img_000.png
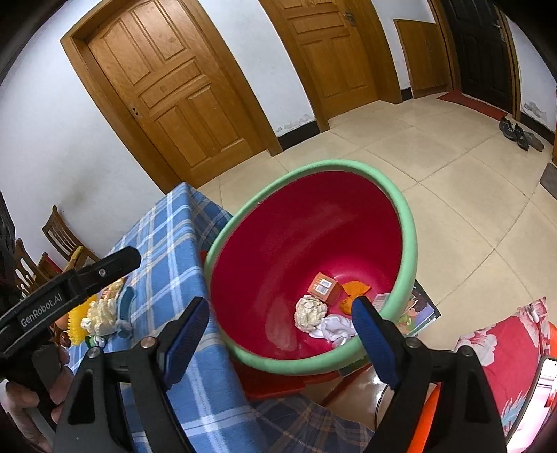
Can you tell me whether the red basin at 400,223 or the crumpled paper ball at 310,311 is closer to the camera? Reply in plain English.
The red basin is the nearer one.
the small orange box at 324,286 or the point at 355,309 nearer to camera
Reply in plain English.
The point at 355,309 is closest.
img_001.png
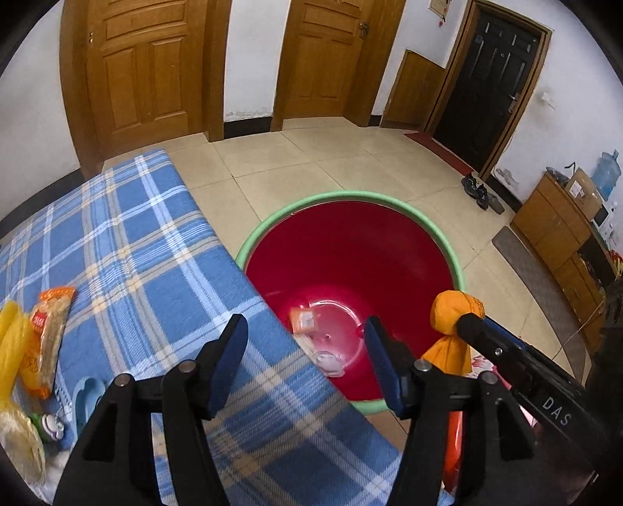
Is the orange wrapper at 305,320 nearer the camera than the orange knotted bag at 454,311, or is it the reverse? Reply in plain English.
The orange knotted bag is closer.
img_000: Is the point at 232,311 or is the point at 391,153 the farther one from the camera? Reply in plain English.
The point at 391,153.
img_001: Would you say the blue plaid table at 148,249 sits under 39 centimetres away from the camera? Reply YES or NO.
YES
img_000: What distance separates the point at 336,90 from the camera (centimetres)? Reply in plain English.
It's about 153.6 centimetres away.
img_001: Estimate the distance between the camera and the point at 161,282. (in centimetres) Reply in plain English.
Depth: 15.6 centimetres.
